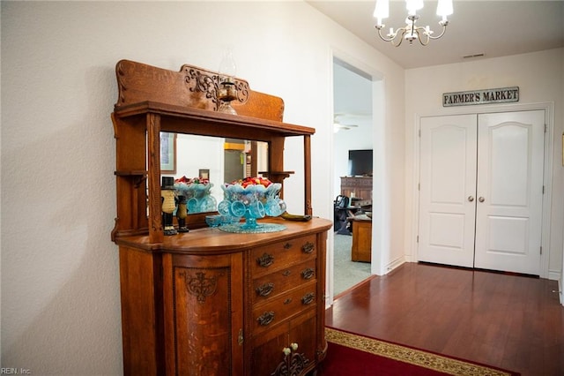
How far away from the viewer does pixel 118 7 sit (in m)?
1.89

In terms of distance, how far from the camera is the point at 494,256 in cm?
498

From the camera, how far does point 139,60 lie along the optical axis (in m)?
1.98

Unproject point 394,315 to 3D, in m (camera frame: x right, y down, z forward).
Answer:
(0.98, 1.11, 3.37)

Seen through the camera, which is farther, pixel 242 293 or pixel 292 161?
pixel 292 161

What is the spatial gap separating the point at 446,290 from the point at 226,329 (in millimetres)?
3153

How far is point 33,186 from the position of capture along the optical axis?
1.60 meters

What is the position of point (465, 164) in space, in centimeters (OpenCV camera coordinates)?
(243, -31, 510)

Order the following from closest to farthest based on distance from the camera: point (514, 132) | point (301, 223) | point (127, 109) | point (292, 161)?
point (127, 109) → point (301, 223) → point (292, 161) → point (514, 132)

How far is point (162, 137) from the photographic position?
2.03 m

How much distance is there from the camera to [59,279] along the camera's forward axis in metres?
1.69

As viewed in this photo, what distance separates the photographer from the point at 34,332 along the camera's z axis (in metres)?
1.62

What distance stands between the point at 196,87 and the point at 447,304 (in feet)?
9.92

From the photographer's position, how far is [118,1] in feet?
6.18

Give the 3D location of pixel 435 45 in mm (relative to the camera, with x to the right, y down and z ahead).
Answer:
(1739, -1610, 4363)

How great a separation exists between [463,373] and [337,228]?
20.8 feet

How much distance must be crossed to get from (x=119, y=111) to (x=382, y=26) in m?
1.76

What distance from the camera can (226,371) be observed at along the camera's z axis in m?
1.75

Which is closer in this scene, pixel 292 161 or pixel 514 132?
pixel 292 161

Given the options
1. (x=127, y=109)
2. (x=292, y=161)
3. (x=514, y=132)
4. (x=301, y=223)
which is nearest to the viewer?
(x=127, y=109)

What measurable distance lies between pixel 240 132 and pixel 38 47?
1173 millimetres

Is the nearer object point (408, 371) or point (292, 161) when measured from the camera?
point (408, 371)

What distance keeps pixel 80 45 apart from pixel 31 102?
35 centimetres
